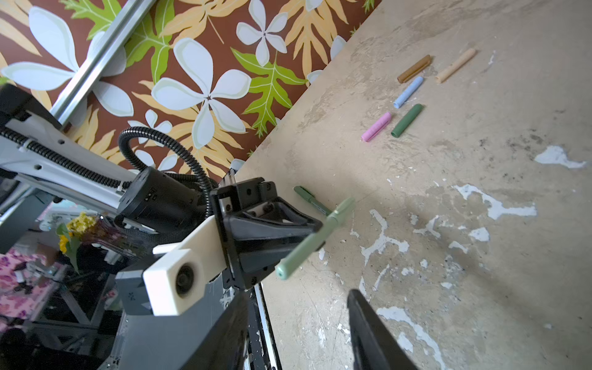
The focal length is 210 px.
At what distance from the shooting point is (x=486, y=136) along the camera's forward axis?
0.251m

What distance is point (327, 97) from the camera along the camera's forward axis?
0.545 metres

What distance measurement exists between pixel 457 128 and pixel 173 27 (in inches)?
24.99

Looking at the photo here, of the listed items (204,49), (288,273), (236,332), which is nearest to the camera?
(236,332)

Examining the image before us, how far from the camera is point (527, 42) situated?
0.275 meters

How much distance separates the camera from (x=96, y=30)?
18.26 inches

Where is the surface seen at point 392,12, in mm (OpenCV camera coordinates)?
(252, -417, 541)

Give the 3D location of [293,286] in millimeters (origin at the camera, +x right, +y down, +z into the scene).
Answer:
(-3, 151, 326)

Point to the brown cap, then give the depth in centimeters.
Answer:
[414, 68], 37.2 centimeters

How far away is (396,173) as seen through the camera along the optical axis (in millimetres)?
306

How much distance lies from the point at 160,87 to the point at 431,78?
625 mm

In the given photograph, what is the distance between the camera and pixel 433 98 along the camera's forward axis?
32.7cm

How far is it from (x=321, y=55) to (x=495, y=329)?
0.712 m

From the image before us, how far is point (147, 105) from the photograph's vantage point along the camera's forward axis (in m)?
0.560

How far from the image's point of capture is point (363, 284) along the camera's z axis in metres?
0.260

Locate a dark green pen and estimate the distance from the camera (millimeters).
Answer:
(312, 199), 377 millimeters

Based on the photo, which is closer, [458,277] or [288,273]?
[288,273]

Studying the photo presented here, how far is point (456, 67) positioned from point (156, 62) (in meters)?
0.645

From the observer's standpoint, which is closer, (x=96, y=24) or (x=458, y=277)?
(x=458, y=277)
